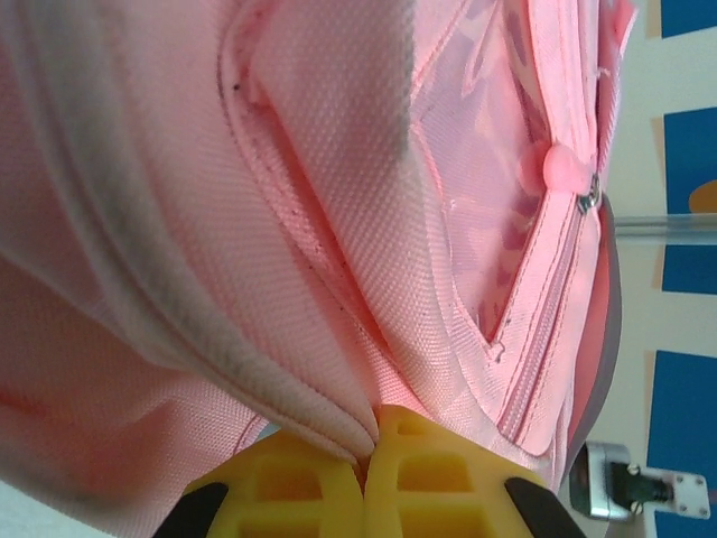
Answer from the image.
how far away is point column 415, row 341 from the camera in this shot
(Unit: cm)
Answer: 8.2
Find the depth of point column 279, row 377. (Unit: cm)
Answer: 6.2
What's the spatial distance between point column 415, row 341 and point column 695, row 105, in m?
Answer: 0.711
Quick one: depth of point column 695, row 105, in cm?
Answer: 58.8
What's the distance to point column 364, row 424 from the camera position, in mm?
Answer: 73
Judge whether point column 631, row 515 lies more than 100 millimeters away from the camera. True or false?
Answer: true
